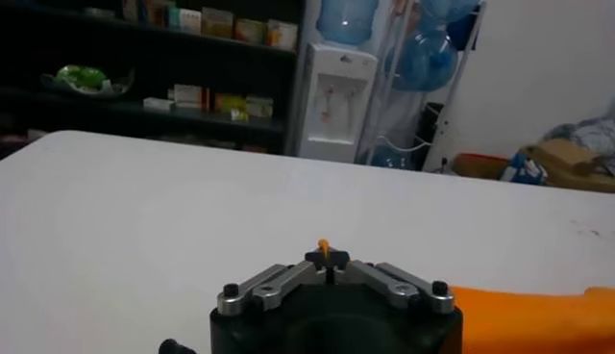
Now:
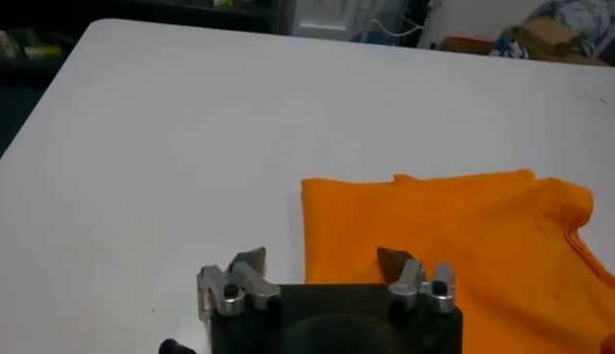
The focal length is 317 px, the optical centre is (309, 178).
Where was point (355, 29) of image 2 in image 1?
[362, 143]
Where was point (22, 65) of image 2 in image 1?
hidden
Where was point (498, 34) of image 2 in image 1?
[512, 152]
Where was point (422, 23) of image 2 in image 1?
[430, 140]
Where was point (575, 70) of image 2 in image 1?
[564, 196]
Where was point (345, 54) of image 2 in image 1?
[291, 170]
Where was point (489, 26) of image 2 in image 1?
[503, 144]
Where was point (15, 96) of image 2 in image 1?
hidden
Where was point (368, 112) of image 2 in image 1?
[284, 235]
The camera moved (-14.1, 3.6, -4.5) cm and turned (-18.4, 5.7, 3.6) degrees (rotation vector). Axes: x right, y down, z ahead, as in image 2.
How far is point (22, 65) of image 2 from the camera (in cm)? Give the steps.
Same point in image 1: hidden, so can't triangulate
Estimated depth ≈ 143.1 cm
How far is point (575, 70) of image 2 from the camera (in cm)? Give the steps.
Same point in image 1: (564, 196)
Lens distortion: small
Corrected for the turn = (564, 196) rotated by (18.4, -5.7, -3.6) degrees = (522, 80)
Parallax in x = 522 - 575 = -53 px
Pixels from centre = 522 - 309 = 213 px
Depth = (focal length · move right - pixels from centre · move ahead) / parallax = (317 · (-14.1) - 213 · (-4.5)) / (-53) = (-4469.7 - (-958.5)) / (-53) = -3511.2 / (-53) = 66.2 cm
